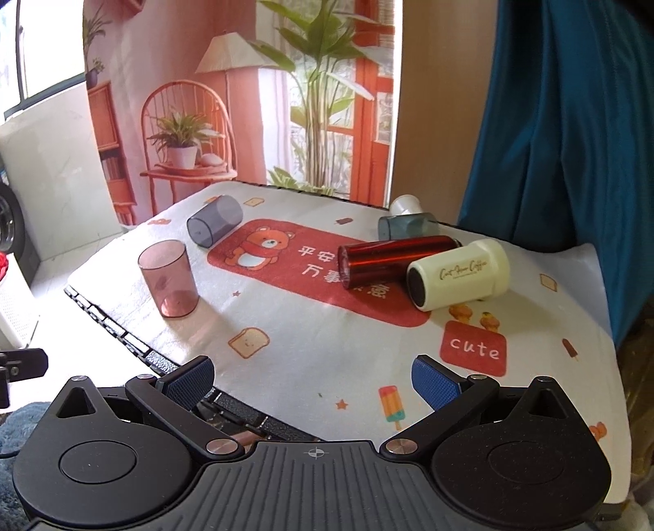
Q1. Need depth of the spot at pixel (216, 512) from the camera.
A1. around 0.038 m

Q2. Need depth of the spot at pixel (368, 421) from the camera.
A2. around 0.284 m

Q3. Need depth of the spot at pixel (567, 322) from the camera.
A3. around 0.365 m

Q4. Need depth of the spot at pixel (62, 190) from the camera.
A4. around 1.305 m

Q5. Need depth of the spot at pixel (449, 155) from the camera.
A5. around 0.605 m

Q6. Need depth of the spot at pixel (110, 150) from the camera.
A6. around 0.998 m

